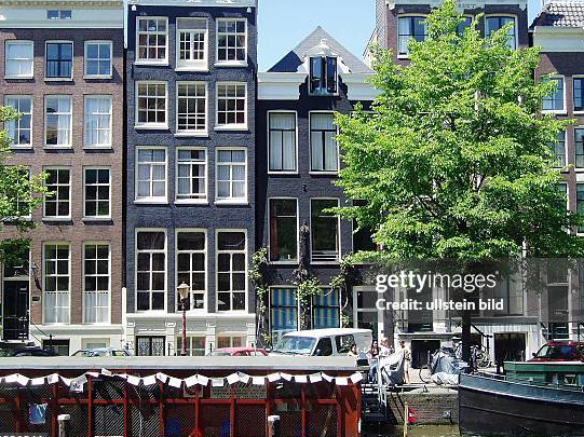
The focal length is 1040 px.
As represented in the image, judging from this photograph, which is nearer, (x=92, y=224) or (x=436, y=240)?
(x=436, y=240)

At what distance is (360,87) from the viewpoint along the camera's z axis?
45101 millimetres

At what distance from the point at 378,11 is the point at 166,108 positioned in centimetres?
1179

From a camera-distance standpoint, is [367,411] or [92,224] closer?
[367,411]

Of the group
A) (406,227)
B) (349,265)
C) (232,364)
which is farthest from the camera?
(349,265)

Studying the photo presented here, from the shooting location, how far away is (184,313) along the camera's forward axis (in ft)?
125

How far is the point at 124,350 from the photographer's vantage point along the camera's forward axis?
4141 cm

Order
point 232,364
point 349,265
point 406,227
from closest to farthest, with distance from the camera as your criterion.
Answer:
point 232,364 < point 406,227 < point 349,265

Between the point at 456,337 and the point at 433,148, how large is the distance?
1079cm

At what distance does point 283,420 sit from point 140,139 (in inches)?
701

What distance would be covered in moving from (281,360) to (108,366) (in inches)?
195

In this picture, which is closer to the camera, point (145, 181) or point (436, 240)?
point (436, 240)

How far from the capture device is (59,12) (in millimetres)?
44240

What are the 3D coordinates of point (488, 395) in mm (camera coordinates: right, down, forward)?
(5993, 5400, 31666)

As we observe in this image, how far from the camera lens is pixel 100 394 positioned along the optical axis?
2965cm

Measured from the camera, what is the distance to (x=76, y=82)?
44.1m

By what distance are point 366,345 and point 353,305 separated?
8.86m

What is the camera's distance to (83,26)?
4433 cm

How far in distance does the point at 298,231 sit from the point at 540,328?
11188 mm

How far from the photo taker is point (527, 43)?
45.6m

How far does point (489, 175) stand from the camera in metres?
36.7

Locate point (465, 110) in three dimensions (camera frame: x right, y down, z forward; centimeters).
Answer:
(595, -369, 3543)

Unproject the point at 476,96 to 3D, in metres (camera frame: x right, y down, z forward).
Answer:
(7.48, -4.94, 41.93)
